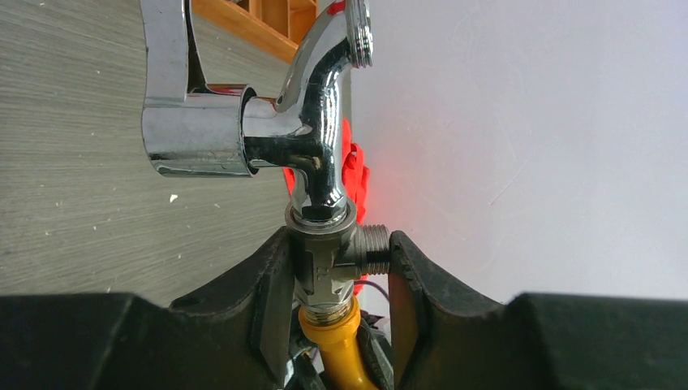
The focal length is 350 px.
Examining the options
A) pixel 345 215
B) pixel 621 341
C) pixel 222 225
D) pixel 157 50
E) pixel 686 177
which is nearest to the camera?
pixel 621 341

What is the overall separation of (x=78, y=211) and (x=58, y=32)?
5.44 inches

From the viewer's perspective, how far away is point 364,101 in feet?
2.717

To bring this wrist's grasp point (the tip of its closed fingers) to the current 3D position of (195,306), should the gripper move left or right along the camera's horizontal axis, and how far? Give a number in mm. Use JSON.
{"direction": "left", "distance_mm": 27}

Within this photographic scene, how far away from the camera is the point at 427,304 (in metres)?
0.074

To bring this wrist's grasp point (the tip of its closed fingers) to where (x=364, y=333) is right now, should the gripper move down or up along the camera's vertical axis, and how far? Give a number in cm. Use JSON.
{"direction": "down", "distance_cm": 4.6}

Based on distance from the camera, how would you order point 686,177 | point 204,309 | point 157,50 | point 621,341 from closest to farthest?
point 621,341 → point 204,309 → point 157,50 → point 686,177

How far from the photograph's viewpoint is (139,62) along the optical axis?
1.076ft

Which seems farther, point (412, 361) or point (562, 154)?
point (562, 154)

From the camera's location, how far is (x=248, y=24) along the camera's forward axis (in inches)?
16.49

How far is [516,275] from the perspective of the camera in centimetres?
74.2

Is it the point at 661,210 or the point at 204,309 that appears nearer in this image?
the point at 204,309

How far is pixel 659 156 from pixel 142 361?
84.2 centimetres

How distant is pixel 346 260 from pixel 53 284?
26.7cm

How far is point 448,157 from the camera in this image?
2.524ft

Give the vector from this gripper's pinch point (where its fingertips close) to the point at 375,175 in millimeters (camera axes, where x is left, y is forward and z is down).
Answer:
(-78, 688, -69)

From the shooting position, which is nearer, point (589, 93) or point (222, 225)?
point (222, 225)

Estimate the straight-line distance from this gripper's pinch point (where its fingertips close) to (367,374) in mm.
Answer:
73

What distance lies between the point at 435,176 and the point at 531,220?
21.6cm

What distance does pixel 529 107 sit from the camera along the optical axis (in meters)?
0.700

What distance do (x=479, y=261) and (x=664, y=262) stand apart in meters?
0.324

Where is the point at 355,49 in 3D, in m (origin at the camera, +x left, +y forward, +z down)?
(-0.003, 0.090, -0.038)

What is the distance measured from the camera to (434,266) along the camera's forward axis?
10.2 cm

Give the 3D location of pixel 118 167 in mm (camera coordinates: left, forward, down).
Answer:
(201, 310, -26)

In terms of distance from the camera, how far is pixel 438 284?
0.286 feet

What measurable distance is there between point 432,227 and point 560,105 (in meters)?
0.354

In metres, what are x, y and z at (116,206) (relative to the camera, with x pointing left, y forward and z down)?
(0.202, 0.309, 0.008)
